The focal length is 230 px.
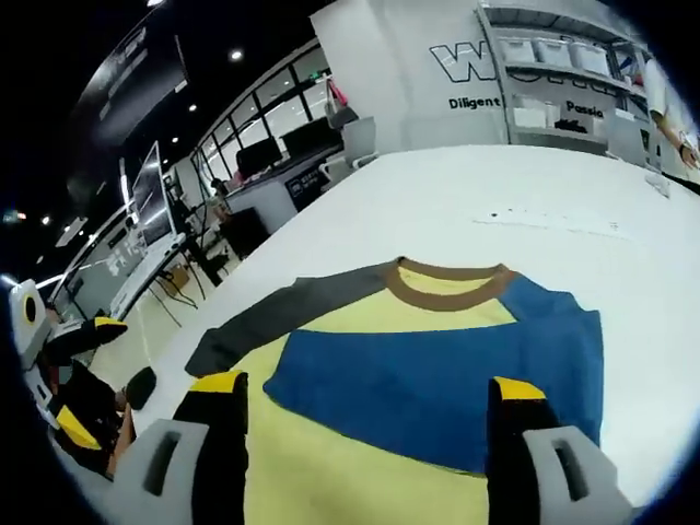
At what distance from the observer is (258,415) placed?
0.573 feet

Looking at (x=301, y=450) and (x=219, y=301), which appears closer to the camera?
(x=301, y=450)

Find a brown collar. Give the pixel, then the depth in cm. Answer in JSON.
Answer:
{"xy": [448, 287], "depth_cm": 22.9}

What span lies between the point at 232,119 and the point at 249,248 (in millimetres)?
3345

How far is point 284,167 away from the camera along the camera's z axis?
80.89 inches

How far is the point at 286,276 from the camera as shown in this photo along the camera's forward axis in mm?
361

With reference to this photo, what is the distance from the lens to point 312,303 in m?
0.278

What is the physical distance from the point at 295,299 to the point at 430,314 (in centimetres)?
17.3

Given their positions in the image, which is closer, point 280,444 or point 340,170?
point 280,444

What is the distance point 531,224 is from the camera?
26.4cm

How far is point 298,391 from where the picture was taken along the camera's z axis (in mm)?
186

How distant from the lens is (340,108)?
195.8 cm

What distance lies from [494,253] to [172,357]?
1.742 feet

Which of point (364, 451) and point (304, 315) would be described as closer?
point (364, 451)

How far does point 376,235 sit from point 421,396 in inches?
10.42

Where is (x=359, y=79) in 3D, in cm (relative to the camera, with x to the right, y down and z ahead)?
(-3.3, -202.0, 177.0)

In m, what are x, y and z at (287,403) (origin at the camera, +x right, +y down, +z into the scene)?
(-0.069, 0.118, 0.179)

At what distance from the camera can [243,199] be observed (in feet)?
7.054
